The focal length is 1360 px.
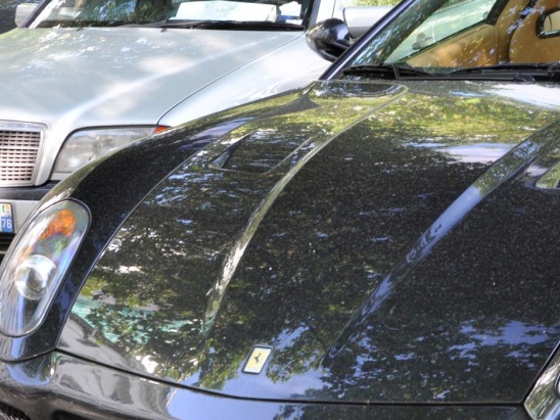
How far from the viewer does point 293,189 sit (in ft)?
11.5

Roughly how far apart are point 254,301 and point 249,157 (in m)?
0.79

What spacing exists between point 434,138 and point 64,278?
107cm

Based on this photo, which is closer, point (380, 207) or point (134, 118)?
point (380, 207)

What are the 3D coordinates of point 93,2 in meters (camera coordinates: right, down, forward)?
(-0.98, -1.09, 7.32)

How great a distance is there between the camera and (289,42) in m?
6.54

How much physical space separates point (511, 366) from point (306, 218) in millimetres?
791

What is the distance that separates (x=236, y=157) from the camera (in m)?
3.79

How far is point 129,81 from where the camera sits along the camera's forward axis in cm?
610

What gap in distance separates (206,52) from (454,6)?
6.17 feet

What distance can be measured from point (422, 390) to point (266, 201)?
34.7 inches

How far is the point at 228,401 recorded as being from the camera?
9.35ft

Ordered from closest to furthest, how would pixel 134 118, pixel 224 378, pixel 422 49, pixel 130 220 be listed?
pixel 224 378
pixel 130 220
pixel 422 49
pixel 134 118

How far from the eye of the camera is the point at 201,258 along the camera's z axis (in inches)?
129

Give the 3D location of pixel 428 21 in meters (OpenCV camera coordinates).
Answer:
(0.52, -0.65, 4.70)

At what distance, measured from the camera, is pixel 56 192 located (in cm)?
384

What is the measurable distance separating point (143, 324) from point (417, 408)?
0.73m

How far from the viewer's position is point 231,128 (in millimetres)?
4119

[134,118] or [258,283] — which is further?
[134,118]

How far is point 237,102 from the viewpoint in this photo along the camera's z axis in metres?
6.05

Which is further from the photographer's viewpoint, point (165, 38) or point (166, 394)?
point (165, 38)

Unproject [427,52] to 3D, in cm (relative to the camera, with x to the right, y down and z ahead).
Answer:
(50, -53, 460)

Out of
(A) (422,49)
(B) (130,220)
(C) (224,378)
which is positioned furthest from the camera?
(A) (422,49)
